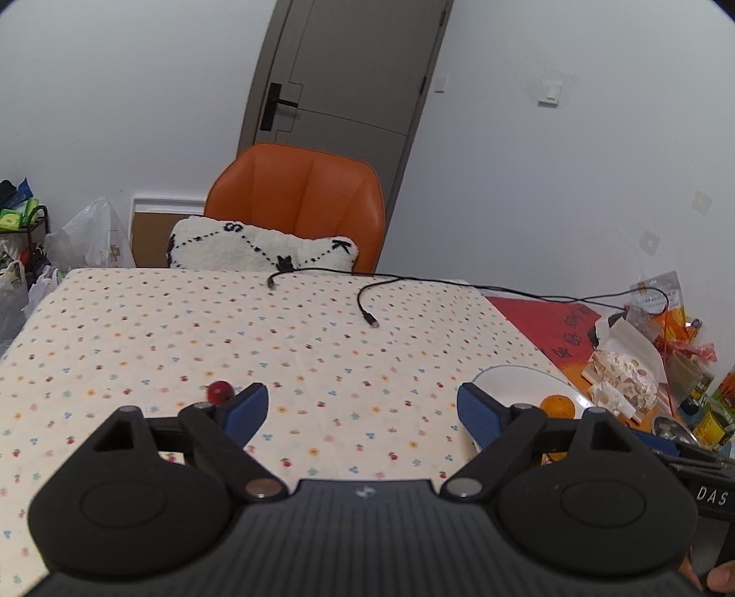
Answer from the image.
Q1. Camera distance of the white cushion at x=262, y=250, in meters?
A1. Close to 0.786 m.

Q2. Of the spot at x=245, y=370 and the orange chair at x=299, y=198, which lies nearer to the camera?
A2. The nearer one is the spot at x=245, y=370.

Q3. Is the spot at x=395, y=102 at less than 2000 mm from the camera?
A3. yes

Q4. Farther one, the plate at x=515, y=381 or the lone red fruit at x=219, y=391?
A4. That would be the plate.

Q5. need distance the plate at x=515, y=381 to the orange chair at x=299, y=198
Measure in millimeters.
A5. Close to 740 mm.

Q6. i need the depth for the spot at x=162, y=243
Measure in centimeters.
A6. It's about 137.3 cm away.

